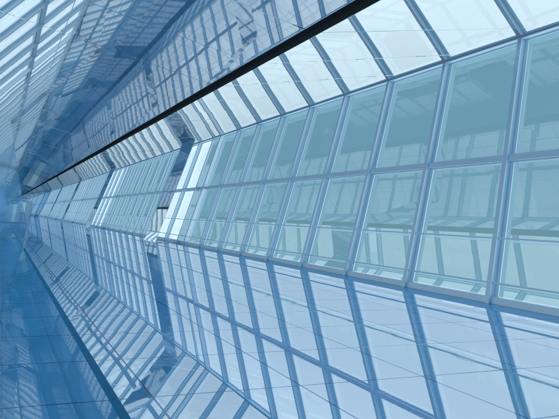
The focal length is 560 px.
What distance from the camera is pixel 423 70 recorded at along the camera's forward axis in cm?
1243

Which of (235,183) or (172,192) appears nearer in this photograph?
(235,183)

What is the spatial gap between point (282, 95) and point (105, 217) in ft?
100

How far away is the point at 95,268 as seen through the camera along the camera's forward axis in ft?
38.6

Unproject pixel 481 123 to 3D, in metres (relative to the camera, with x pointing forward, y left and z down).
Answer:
(49.95, -17.86, -7.40)

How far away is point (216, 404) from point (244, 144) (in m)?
38.4

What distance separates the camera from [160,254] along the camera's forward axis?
16550mm

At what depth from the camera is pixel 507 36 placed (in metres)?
9.79

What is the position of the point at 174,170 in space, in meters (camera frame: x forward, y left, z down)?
(25.61, 4.73, -1.69)

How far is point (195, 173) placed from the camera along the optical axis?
24.4 m

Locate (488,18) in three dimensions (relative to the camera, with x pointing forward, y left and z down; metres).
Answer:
(8.03, -3.15, -2.77)

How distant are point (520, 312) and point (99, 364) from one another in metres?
6.14

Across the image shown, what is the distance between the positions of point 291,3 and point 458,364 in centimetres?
415

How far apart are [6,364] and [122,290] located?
426 centimetres

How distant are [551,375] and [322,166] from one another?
36.1m

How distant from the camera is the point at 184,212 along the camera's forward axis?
2425cm

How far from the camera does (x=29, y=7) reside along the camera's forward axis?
28.4 ft

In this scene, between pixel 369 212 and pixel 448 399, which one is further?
pixel 369 212

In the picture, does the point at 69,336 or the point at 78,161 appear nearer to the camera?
the point at 69,336

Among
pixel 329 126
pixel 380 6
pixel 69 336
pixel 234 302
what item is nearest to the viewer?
pixel 69 336

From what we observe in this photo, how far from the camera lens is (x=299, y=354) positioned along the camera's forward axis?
17.1 ft

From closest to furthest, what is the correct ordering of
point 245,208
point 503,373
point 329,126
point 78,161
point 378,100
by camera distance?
point 503,373
point 78,161
point 245,208
point 329,126
point 378,100

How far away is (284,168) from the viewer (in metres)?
39.7
